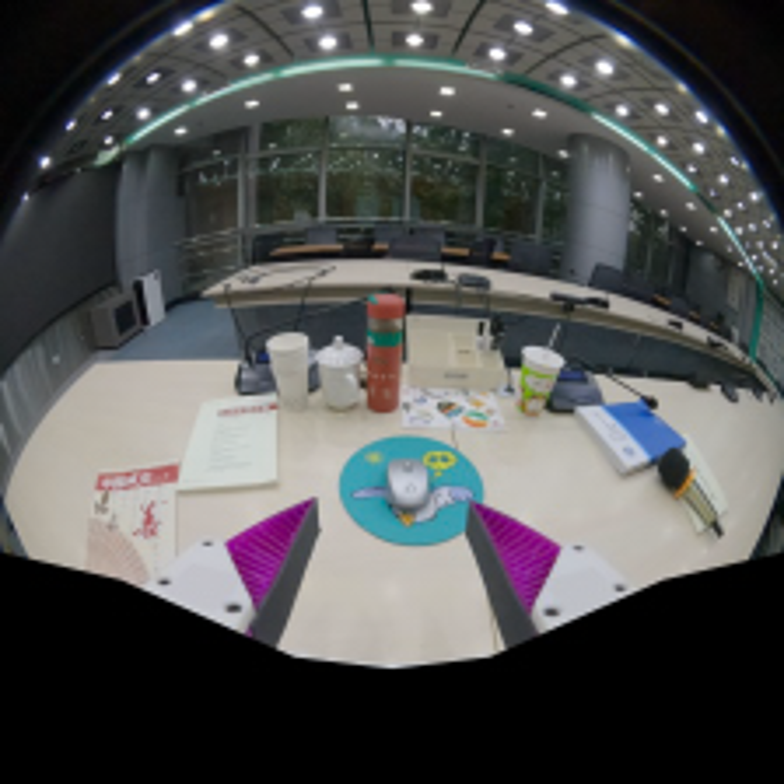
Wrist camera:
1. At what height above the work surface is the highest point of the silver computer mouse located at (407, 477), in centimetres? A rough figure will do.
4
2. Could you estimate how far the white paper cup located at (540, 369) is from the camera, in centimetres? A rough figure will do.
54
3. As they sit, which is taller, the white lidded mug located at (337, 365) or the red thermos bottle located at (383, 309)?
red thermos bottle
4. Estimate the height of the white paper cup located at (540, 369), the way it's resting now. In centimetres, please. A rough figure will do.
13
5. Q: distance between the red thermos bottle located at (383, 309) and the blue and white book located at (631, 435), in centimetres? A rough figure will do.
59
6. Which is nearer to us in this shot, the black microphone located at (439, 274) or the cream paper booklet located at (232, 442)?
cream paper booklet
